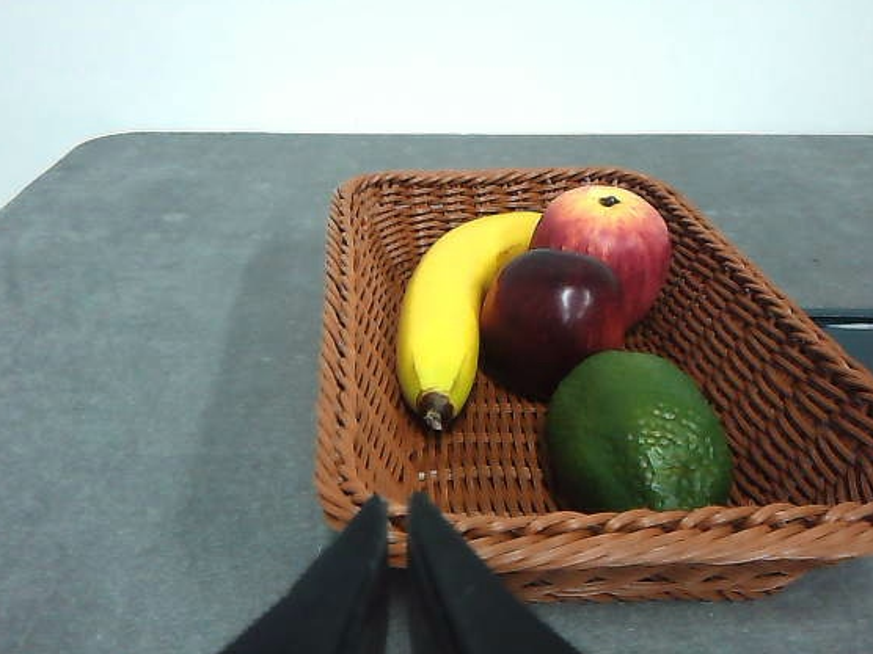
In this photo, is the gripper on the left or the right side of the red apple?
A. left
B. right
A
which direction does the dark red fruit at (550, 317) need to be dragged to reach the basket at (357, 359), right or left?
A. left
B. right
A
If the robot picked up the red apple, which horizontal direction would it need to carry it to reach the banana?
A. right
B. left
B
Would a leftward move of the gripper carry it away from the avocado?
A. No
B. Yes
B
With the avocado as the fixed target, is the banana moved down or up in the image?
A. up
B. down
B
